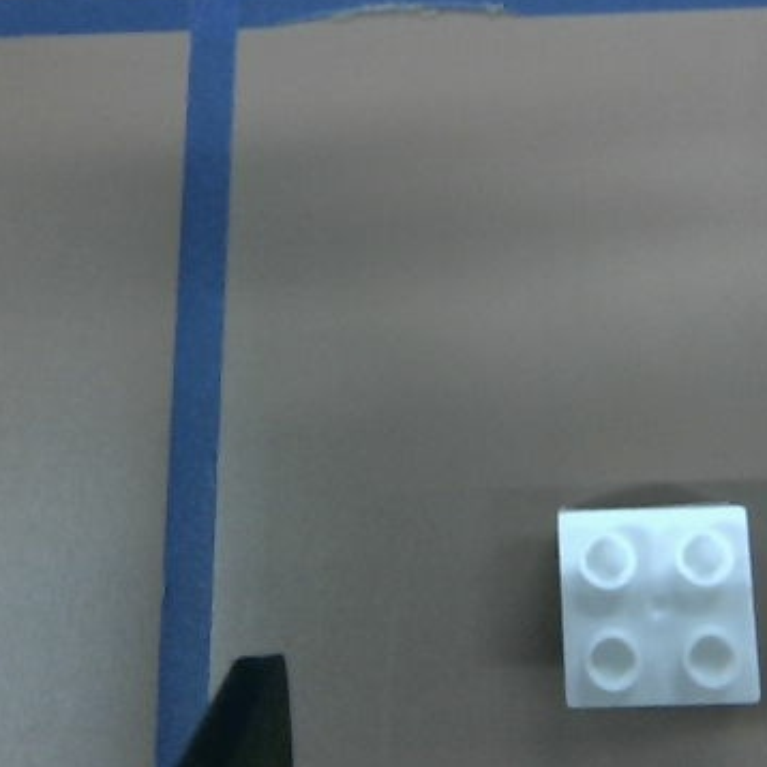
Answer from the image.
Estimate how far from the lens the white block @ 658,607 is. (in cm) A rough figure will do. I'd estimate 17 cm.
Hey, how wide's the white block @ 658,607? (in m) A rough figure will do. Probably around 0.03 m.
